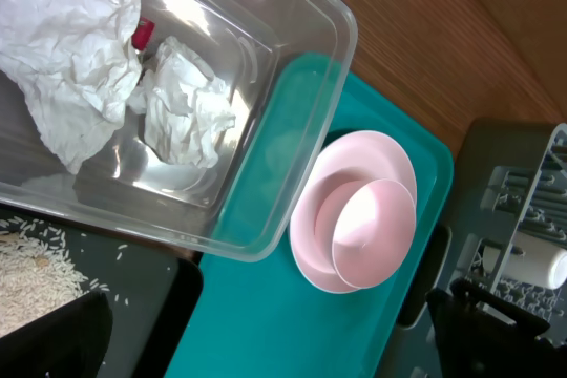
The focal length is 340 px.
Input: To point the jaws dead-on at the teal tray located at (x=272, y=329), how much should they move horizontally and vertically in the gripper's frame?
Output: left by 0.2 centimetres; down by 23.4 centimetres
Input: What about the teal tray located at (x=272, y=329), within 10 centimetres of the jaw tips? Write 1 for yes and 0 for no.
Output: 0
